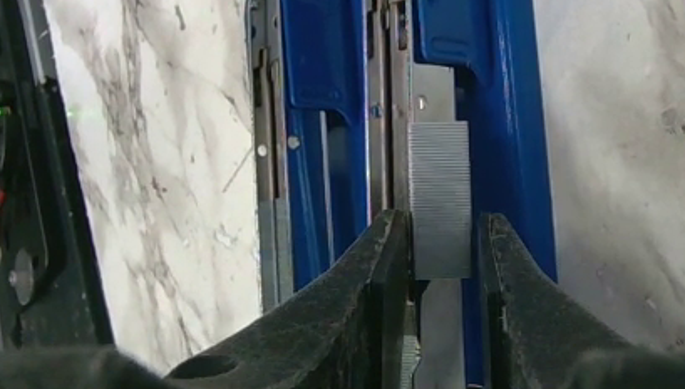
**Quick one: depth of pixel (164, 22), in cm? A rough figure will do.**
Somewhere near 31 cm.

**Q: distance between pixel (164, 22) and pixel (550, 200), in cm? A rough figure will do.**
About 21 cm.

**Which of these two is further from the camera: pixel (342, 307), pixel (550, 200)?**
Pixel (550, 200) is more distant.

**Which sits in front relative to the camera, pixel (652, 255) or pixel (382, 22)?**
It's pixel (652, 255).

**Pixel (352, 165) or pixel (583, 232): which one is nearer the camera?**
Closer: pixel (583, 232)

